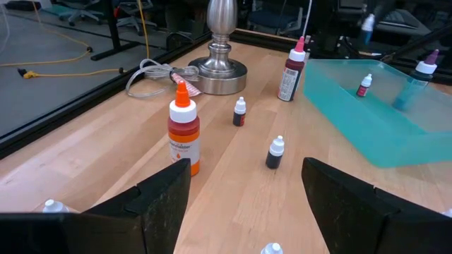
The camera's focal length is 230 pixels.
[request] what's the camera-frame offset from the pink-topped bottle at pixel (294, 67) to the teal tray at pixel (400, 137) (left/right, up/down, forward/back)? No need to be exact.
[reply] 10 cm to the right, then 12 cm down, then 13 cm back.
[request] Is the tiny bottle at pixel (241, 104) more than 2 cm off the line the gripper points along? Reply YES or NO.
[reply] YES.
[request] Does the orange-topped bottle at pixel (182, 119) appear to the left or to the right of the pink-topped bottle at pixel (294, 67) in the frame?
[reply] Left.
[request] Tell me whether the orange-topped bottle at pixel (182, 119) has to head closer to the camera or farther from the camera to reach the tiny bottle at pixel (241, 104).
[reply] Farther.
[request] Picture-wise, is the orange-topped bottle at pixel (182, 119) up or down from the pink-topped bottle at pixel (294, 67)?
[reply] Down.
